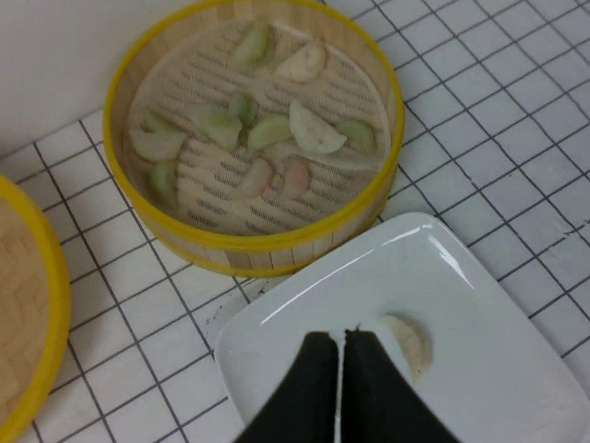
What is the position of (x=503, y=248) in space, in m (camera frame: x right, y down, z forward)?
(0.190, 0.024, 0.524)

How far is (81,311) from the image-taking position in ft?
1.669

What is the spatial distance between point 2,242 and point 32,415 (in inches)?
5.43

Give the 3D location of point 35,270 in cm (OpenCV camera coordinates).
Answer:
(-19.9, 3.8, 46.3)

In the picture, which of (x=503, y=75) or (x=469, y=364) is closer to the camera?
(x=469, y=364)

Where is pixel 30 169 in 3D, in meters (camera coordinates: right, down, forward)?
(-0.250, -0.049, 0.570)

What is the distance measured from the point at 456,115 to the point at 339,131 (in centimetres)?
13.8

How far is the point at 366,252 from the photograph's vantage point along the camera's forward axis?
0.515 m

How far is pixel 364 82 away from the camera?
56.4cm

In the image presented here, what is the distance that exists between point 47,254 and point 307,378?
0.407m

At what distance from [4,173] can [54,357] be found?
0.220 m

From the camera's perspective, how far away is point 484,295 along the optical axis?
1.621ft

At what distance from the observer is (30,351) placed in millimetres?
450

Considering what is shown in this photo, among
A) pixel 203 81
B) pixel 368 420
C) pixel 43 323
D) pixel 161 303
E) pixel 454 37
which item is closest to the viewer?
pixel 368 420

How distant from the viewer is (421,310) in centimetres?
49.5

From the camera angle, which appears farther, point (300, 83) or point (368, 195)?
point (300, 83)

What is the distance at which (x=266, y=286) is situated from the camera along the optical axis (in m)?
0.512

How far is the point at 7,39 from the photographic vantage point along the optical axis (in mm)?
483

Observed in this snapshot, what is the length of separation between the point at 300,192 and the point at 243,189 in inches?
1.97

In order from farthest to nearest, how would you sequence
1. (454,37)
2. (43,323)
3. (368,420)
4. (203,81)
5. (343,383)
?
(454,37)
(203,81)
(43,323)
(343,383)
(368,420)

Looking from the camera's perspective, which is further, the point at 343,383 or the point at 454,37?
the point at 454,37

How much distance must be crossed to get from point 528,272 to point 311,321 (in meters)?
0.199

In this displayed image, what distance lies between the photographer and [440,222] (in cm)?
50.7
